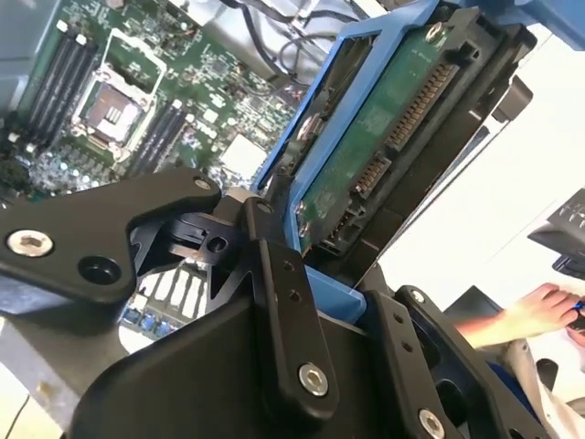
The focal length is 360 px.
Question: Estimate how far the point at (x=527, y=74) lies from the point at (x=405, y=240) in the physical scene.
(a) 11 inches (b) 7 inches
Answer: a

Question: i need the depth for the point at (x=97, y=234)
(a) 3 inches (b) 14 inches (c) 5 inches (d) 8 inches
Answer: a

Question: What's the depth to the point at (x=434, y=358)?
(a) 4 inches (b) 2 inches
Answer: a

